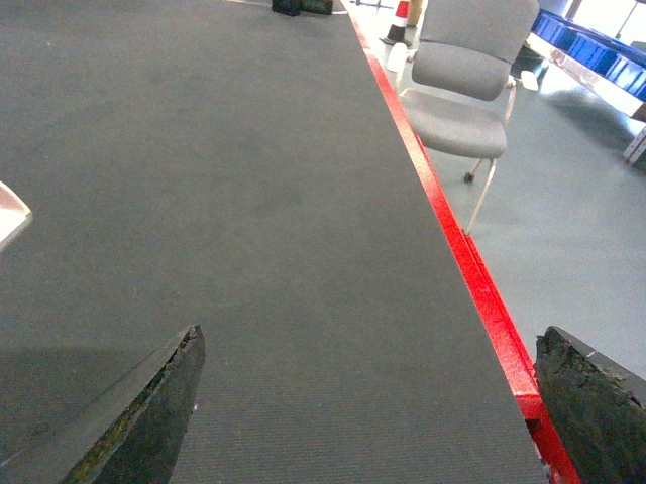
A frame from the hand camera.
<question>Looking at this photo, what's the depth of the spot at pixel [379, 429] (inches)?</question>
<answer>Maybe 12.7 inches.</answer>
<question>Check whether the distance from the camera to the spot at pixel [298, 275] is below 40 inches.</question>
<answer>Yes.</answer>
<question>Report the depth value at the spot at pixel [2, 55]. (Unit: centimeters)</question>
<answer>68.8 centimeters.</answer>
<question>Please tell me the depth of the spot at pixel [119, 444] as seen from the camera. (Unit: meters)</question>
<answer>About 0.066 meters.</answer>
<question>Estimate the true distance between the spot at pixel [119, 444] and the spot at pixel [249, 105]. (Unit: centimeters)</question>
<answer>70.9 centimeters</answer>
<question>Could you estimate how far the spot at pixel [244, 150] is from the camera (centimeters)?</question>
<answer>Estimated at 59.6 centimeters.</answer>
